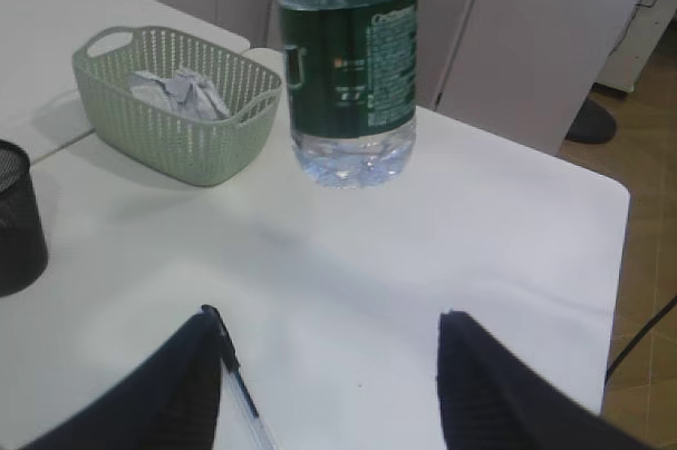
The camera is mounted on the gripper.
Operator: What translation, in centimeters, carries the fingertip point onto the bottle? Express it along the camera axes: x forward, y right, z up.
Robot: (12.4, 1.0, 12.0)
